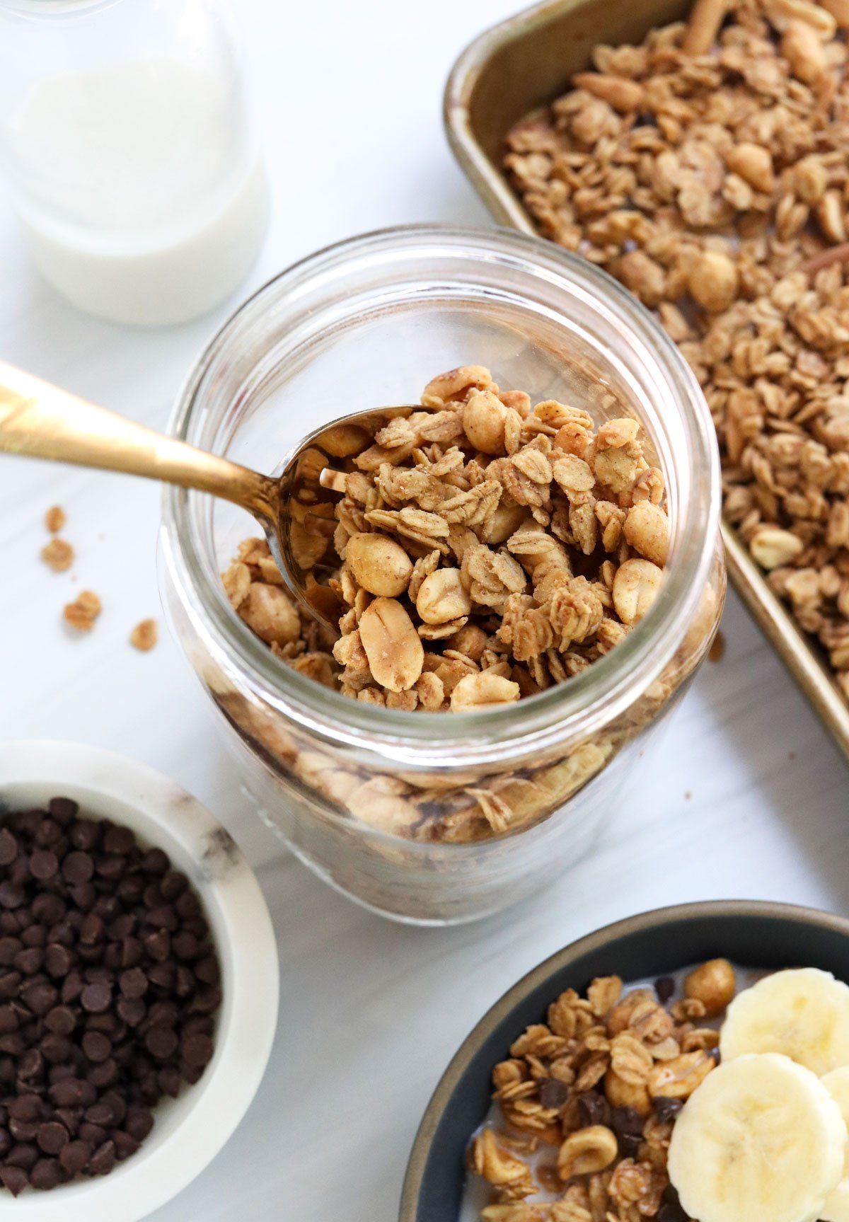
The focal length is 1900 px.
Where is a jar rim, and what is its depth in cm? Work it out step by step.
Pixel: (489, 722)
Opposite edges: (303, 727), (645, 312)
Apparent span = sqrt((645 - 303)^2 + (727 - 312)^2) = 538 px
True span ≈ 8.1 cm
Depth = focal length * true span / apparent span = 1900 * 8.1 / 538 = 28.6 cm
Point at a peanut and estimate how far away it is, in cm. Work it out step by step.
Pixel: (391, 644)
Opposite edges: (378, 598), (405, 690)
Apparent span = sqrt((405 - 378)^2 + (690 - 598)^2) = 96 px
True span ≈ 1.6 cm
Depth = focal length * true span / apparent span = 1900 * 1.6 / 96 = 31.7 cm
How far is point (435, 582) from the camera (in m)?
0.307
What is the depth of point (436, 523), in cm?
30.8
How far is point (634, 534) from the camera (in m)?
0.305
